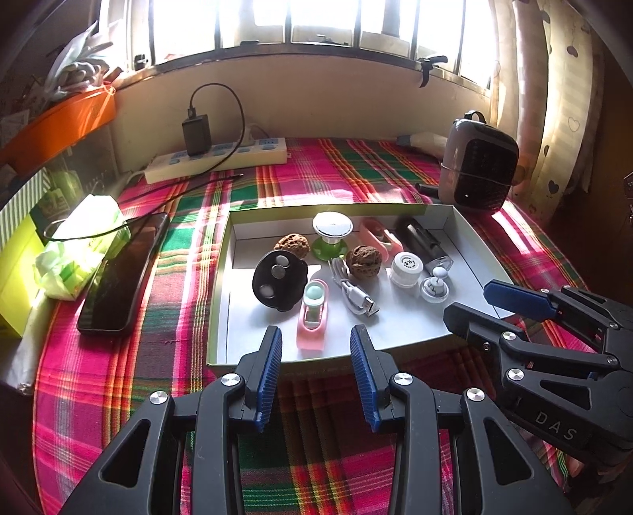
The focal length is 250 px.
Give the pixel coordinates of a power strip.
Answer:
[219,154]

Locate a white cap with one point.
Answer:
(405,269)

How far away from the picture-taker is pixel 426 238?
0.709ft

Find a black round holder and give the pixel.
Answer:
(279, 280)

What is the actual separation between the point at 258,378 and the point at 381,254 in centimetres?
15.0

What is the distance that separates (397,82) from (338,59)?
14.3 cm

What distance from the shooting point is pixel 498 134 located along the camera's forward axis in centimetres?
22.5

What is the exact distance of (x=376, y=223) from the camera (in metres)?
0.237

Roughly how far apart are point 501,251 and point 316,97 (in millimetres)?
437

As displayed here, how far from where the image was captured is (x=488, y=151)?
0.235m

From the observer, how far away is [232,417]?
0.062 meters

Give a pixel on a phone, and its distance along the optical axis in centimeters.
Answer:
(121, 274), 19.1 centimeters

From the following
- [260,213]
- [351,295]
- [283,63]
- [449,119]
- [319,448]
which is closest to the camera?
[319,448]

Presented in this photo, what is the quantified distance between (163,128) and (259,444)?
545 millimetres

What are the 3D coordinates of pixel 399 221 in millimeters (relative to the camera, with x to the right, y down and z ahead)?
(87, -38, 246)

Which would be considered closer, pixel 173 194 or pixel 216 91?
pixel 173 194

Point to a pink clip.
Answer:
(313, 318)

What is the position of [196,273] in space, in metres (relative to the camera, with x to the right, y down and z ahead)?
(-0.110, 0.014, 0.205)

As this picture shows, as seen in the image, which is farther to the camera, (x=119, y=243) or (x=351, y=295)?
(x=119, y=243)

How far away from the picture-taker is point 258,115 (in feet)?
1.416

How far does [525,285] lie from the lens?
0.697ft

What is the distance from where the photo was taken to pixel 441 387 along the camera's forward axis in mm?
140

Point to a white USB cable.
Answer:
[356,296]
